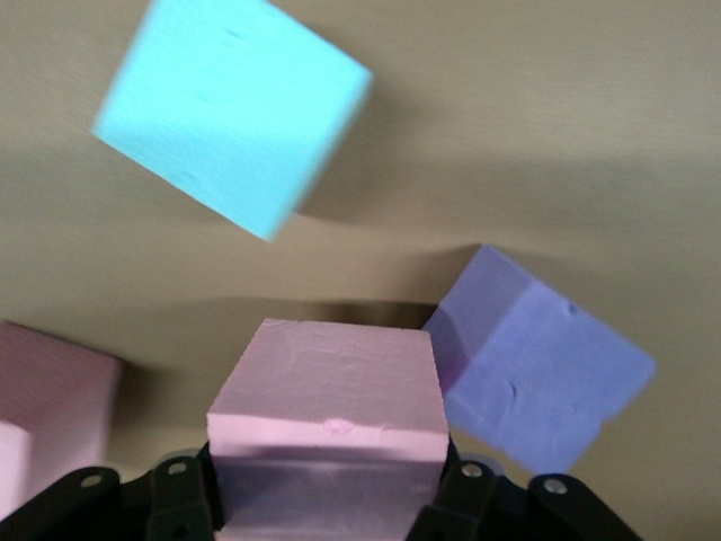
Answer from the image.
[INFO] the spot at pixel (82, 82) distance from lens: 18.0cm
[INFO] depth at the pink foam cube at (327, 433): 10.9cm
[INFO] distance from camera to the spot at pixel (0, 339): 19.6cm
[INFO] the pink foam cube at (327, 433) → the spot at pixel (0, 339) length: 17.9cm
[INFO] the spot at pixel (196, 18) depth value: 11.9cm
[INFO] depth offset the spot at pixel (104, 443) relative to the spot at pixel (407, 145): 4.0cm
[INFO] the spot at pixel (377, 292) range from camera: 20.5cm
